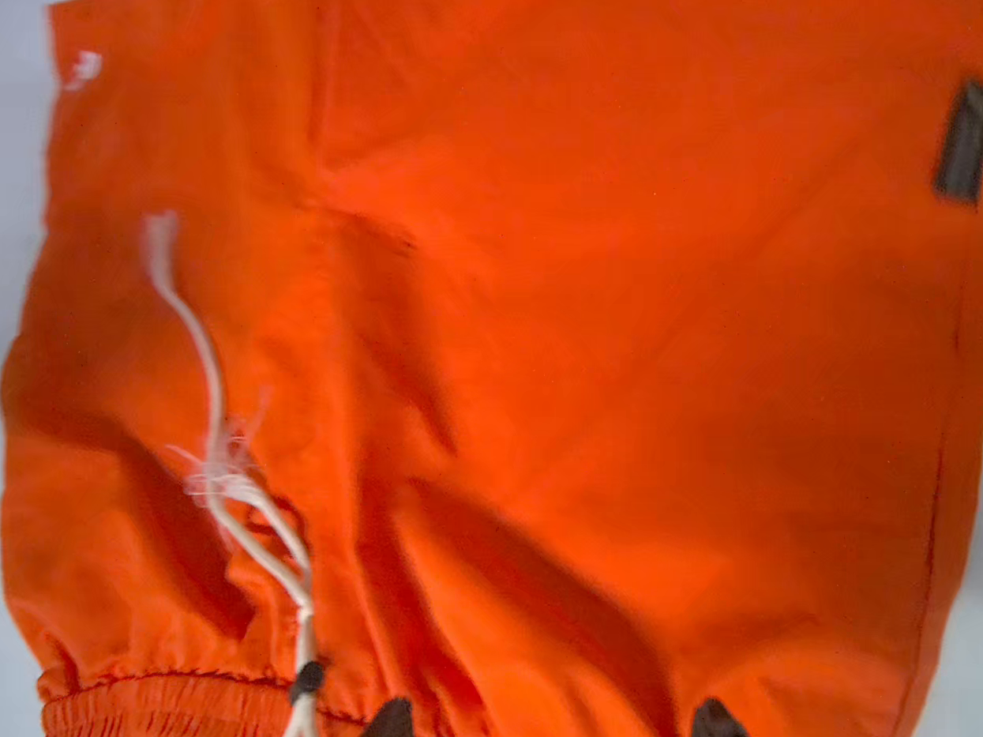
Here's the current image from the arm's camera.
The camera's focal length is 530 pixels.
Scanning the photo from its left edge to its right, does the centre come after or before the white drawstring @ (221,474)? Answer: after
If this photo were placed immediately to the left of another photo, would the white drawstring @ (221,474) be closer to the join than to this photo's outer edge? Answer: no
